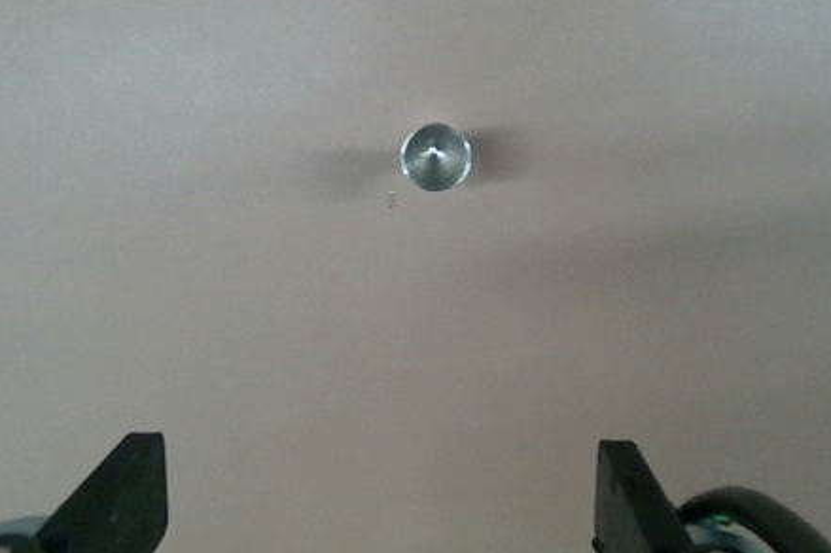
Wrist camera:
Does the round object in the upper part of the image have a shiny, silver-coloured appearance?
Yes, it does.
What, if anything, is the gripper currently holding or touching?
The gripper does not appear to be holding or touching anything.
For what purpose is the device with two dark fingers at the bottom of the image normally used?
It is normally used for grasping and moving objects.
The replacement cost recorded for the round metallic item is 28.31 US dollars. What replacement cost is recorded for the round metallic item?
The recorded replacement cost is 28.31 US dollars.
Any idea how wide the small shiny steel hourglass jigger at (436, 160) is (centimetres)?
5.0 cm
